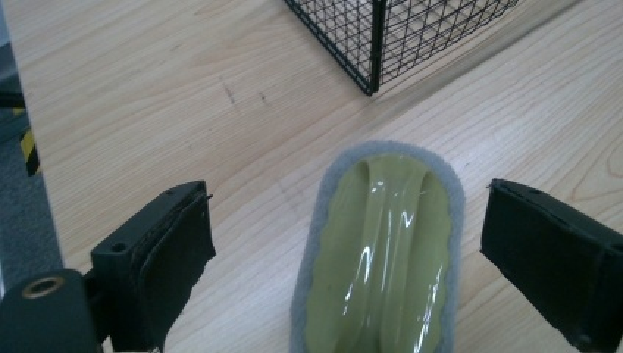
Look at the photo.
**Question:** The spot at 409,83 and the spot at 450,316: which one is nearer to the camera? Reply in plain English.
**Answer:** Comparing the spot at 409,83 with the spot at 450,316, the nearer to the camera is the spot at 450,316.

**Question:** Estimate how far from the lens the spot at 525,266 is. Roughly is fine. Reply in plain English.
**Answer:** From where the picture was taken, the spot at 525,266 is about 8 centimeters away.

**Question:** The spot at 584,149 is how far from the camera? Roughly is fine. Reply in plain English.
**Answer:** The distance from the camera to the spot at 584,149 is 19 centimeters.

**Question:** what depth is the spot at 71,175 at
Roughly is fine. Reply in plain English.
**Answer:** By my estimate, the spot at 71,175 is 23 centimeters from the camera.

**Question:** I want to know how far the spot at 525,266 is from the spot at 81,58. Roughly is fine. Reply in plain English.
**Answer:** The spot at 525,266 and the spot at 81,58 are 35 centimeters apart.

**Question:** How far is the spot at 81,58 from me, looking through this camera? Roughly is fine. Reply in plain English.
**Answer:** The depth of the spot at 81,58 is 28 centimeters.

**Question:** Find the distance between the spot at 467,97 and the camera. Roughly is fine. Reply in plain English.
**Answer:** Relative to the camera, the spot at 467,97 sits at a depth of 22 centimeters.

**Question:** How far are the spot at 584,149 and the spot at 467,97 from each other? Roughly is fine. Reply in plain English.
**Answer:** The 3D distance between the spot at 584,149 and the spot at 467,97 comes to 7 centimeters.

